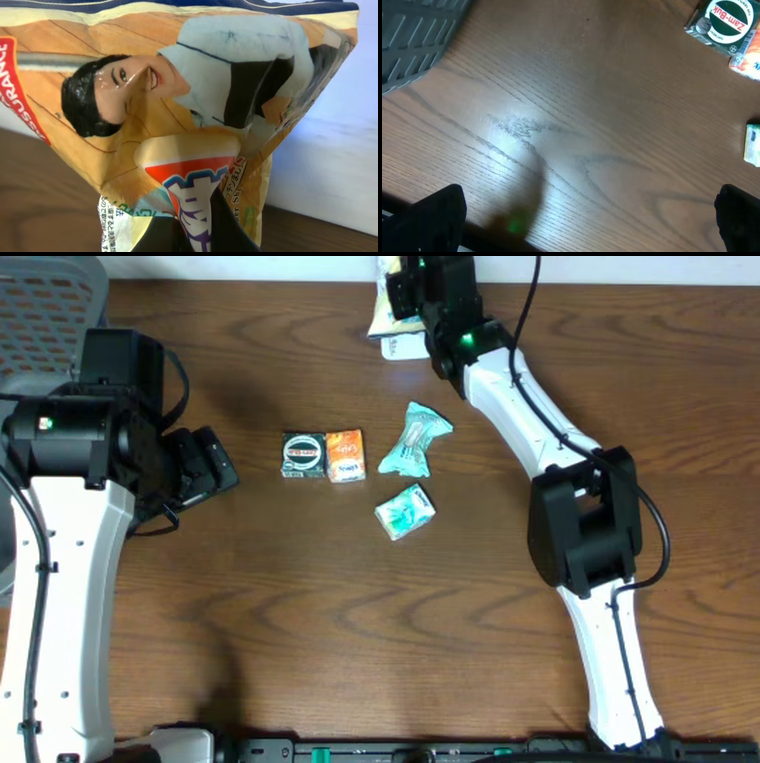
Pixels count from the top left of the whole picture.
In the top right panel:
Q1. how much sideways and how much vertical for the gripper to target the Zam-Buk box at [727, 19]
A1. About 156 mm to the right and 35 mm up.

Q2. In gripper-forward terms, how far away is the basket at [386, 36] from the tips?
A2. Approximately 107 mm.

Q3. If you want to line up with the basket at [386, 36], is it a left or a right move?
A3. Hmm, left.

Q4. How far in the gripper's pointing direction does the Zam-Buk box at [727, 19] lie beyond the fingertips?
A4. About 233 mm along the axis.

Q5. From the hand camera, give the basket at [386, 36]'s vertical offset from the gripper centerline.
A5. 40 mm up.

